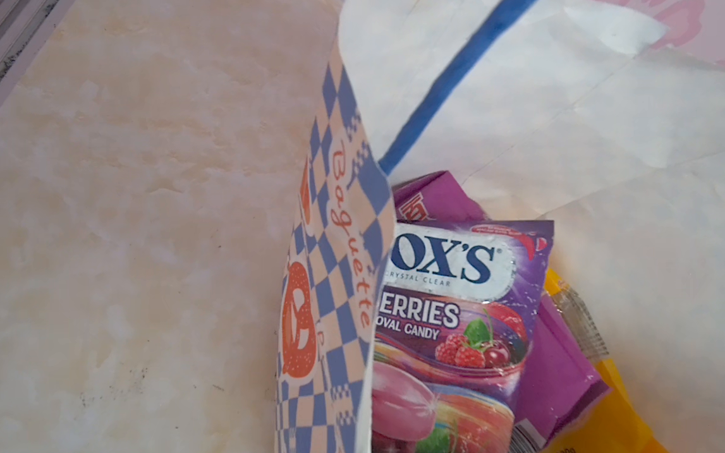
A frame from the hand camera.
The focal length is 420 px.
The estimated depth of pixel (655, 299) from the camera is 10.3 inches.
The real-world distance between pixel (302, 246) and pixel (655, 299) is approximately 9.3 inches.
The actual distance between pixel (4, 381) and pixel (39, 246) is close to 3.5 inches.
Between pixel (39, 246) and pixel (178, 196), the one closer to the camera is pixel (39, 246).
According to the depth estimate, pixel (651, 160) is 9.0 inches from the camera.
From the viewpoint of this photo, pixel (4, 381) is 10.6 inches away.
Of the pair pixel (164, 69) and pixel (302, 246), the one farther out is pixel (164, 69).
